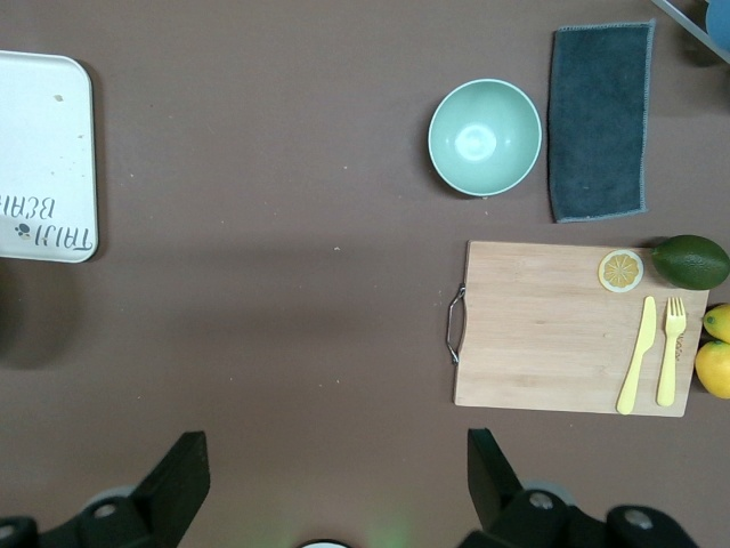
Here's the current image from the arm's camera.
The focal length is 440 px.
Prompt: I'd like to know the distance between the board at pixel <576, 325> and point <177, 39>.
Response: ~646 millimetres

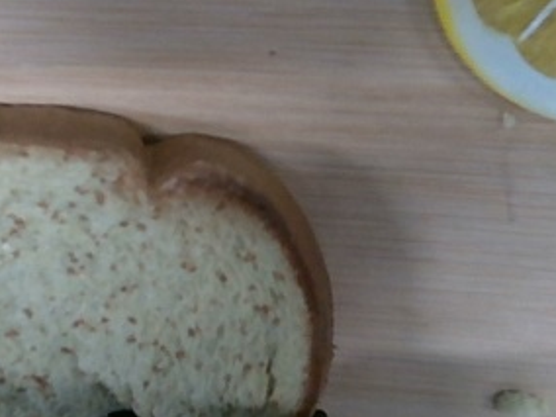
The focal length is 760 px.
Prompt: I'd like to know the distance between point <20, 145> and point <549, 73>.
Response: ~90 millimetres

